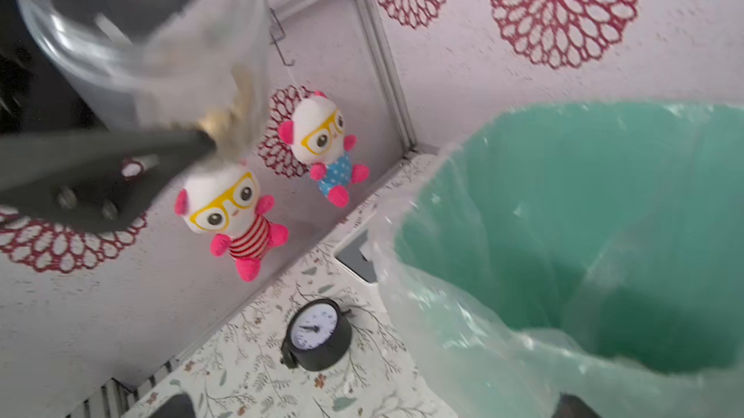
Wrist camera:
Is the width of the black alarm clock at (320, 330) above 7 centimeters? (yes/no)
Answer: Yes
